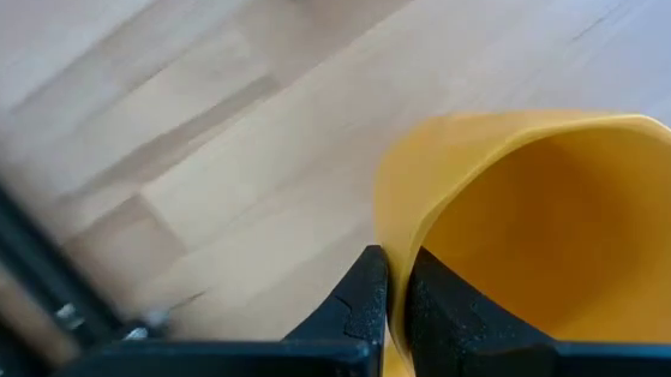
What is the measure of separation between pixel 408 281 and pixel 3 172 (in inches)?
10.03

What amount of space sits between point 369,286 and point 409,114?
0.589 ft

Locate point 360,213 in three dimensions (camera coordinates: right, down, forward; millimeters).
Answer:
(16, 16, 248)

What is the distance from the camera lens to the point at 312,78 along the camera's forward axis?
234 millimetres

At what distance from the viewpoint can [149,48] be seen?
0.742ft

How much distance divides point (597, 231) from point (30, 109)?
0.288 metres

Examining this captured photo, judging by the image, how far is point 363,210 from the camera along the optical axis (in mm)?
248

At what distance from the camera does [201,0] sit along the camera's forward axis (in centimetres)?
22.4

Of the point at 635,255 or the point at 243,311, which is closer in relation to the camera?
the point at 635,255

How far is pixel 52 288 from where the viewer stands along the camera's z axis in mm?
227

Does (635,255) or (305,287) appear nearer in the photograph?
(635,255)

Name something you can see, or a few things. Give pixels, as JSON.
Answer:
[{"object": "mug", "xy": [568, 237]}]

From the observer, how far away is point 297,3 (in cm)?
22.7

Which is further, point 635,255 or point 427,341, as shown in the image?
point 635,255

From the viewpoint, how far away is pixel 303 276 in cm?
25.3

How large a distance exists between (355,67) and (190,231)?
0.466ft

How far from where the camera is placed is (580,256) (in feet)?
0.447

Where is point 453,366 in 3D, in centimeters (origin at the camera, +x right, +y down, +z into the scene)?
(1.9, 2.9, 6.1)
